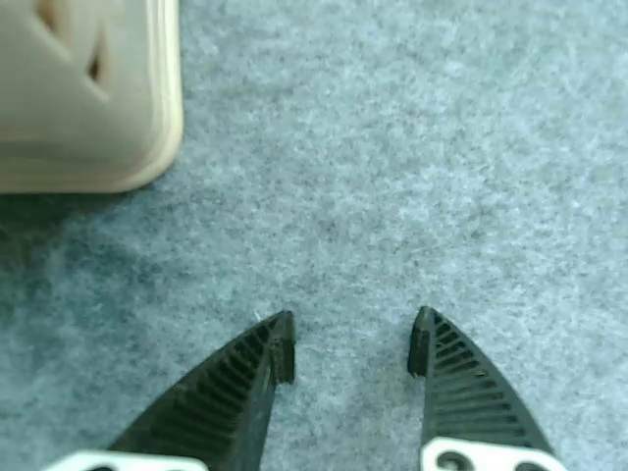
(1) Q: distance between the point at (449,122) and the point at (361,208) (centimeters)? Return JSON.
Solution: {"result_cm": 4.0}
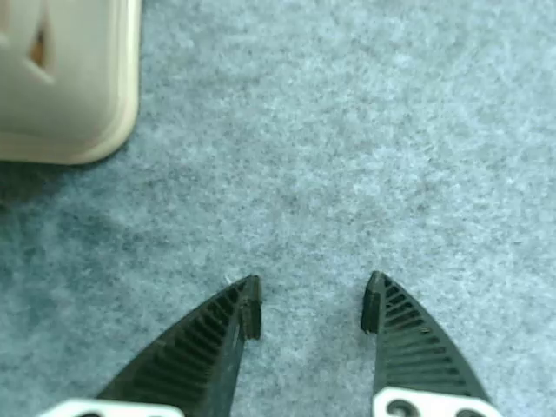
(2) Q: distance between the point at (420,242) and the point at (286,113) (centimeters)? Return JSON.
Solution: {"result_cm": 6.5}
